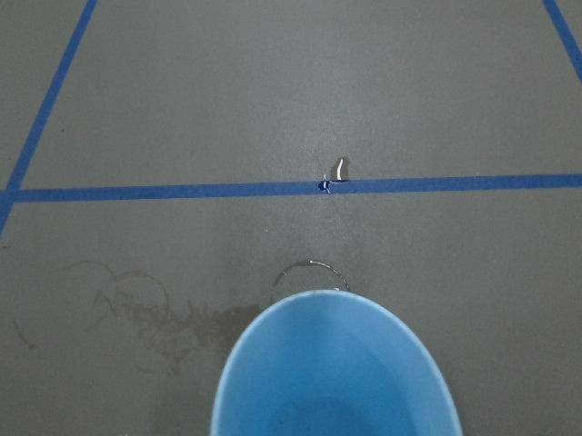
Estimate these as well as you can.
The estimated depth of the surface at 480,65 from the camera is 31.3 cm.
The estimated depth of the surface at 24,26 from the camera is 36.9 cm.
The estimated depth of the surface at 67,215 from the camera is 26.9 cm.
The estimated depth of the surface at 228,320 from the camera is 23.0 cm.
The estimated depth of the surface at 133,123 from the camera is 30.5 cm.
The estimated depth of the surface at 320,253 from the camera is 24.6 cm.
